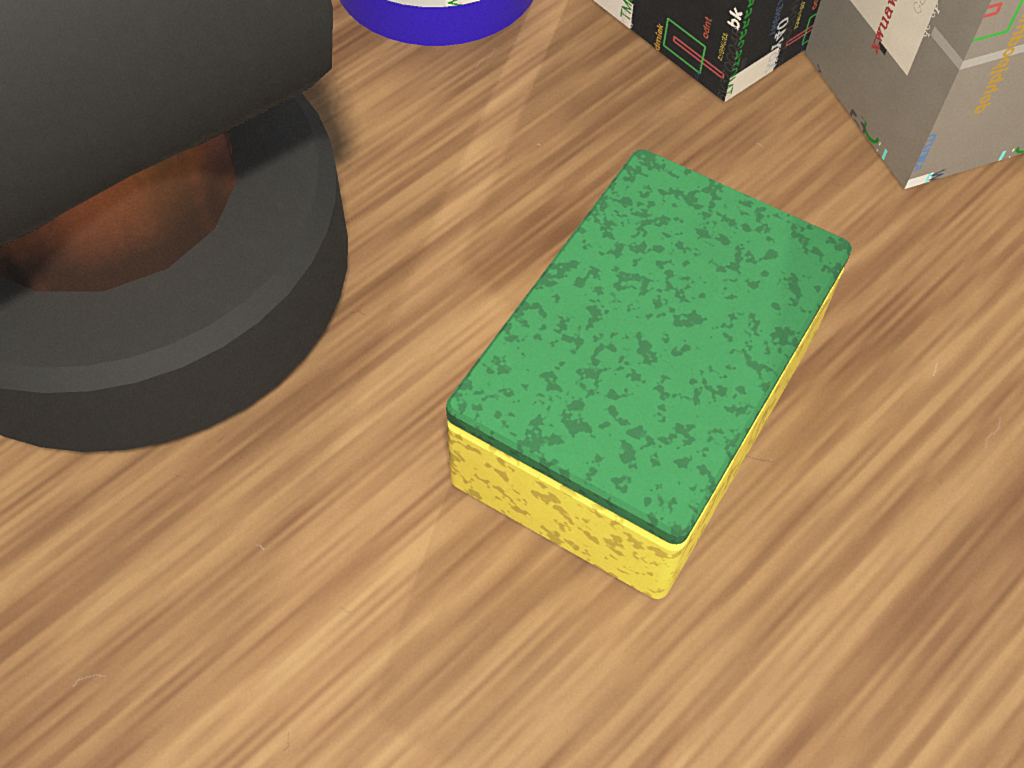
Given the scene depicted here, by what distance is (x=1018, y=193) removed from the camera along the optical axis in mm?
324

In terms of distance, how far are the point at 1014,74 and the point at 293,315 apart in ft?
0.638

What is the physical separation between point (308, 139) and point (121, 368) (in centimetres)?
7.5

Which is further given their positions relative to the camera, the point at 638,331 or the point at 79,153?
the point at 638,331

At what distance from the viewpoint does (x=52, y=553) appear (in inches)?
10.32

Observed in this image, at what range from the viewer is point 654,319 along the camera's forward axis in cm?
25.4

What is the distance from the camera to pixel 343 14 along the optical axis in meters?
0.359

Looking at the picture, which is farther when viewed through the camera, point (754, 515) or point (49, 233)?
point (754, 515)

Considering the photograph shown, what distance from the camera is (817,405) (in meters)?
0.286

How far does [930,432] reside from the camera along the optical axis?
0.282 meters

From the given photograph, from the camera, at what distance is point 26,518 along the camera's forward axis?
0.267 meters

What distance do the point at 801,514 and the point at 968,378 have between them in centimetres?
6.1

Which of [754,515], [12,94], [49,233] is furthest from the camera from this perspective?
[754,515]

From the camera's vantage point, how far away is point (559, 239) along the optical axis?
1.026ft

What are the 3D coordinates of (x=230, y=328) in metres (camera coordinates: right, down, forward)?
(-0.063, -0.012, 0.256)

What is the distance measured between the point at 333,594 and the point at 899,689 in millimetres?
127

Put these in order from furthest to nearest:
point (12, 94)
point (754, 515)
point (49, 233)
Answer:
1. point (754, 515)
2. point (49, 233)
3. point (12, 94)

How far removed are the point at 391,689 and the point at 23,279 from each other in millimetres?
123

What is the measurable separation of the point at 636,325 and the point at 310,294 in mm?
80

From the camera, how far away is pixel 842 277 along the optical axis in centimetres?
30.7

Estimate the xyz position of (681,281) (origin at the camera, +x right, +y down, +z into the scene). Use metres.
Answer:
(0.039, -0.023, 0.260)

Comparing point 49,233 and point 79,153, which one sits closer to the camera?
point 79,153

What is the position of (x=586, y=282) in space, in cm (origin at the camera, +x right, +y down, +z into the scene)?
(1.7, -2.3, 25.9)
